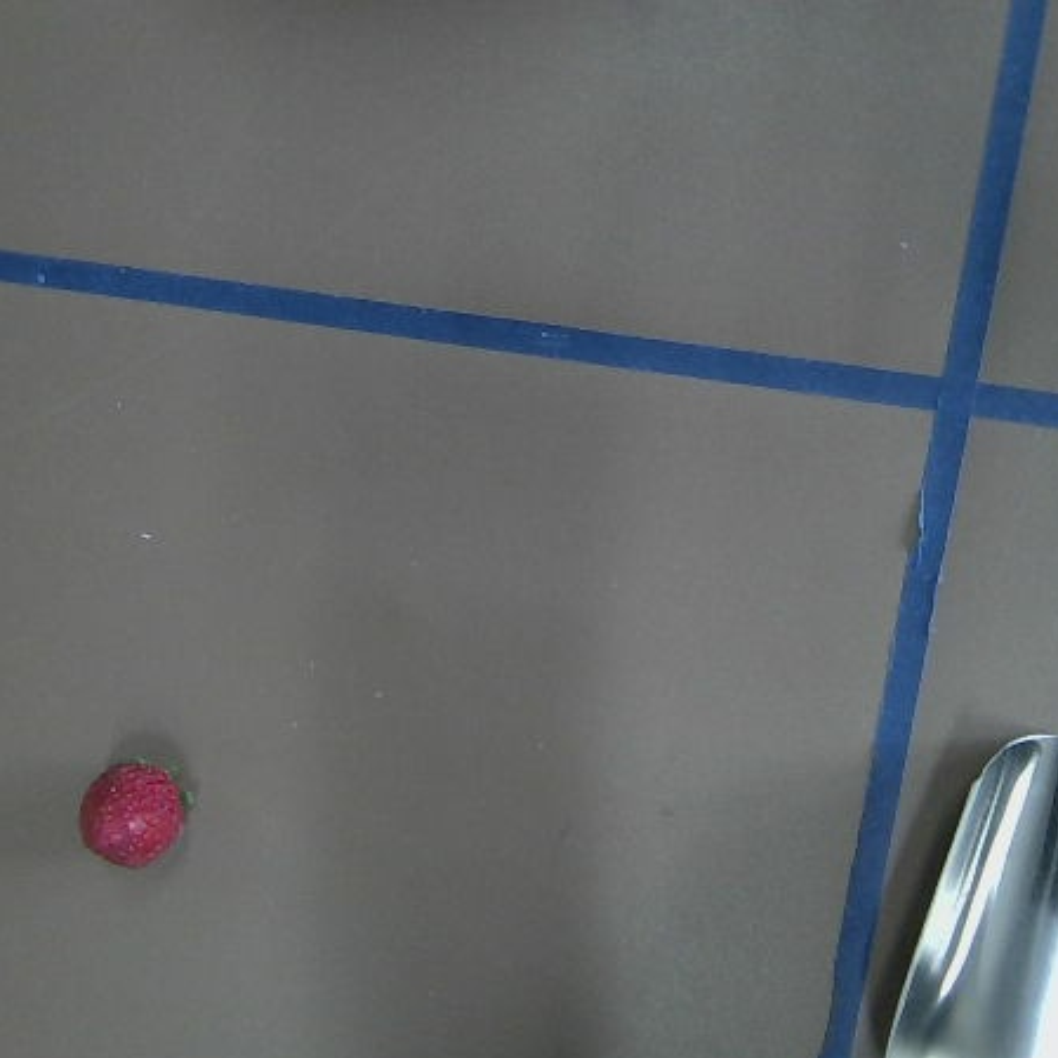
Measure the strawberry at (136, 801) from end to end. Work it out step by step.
Real span ≈ 3.1 cm
Opposite edges: (116, 863), (149, 765)
Span in the image = √((149 - 116)² + (863 - 765)²) = 103 px
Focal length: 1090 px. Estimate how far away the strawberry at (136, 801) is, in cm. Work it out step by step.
Distance from the camera = focal length × real span / span in the image = 1090 × 3.1 / 103 = 32.8 cm
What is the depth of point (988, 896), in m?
0.314
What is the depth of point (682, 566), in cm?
33.1
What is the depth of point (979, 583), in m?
0.322
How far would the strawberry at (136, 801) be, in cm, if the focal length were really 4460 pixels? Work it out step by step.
Distance from the camera = focal length × real span / span in the image = 4460 × 3.1 / 103 = 134.2 cm
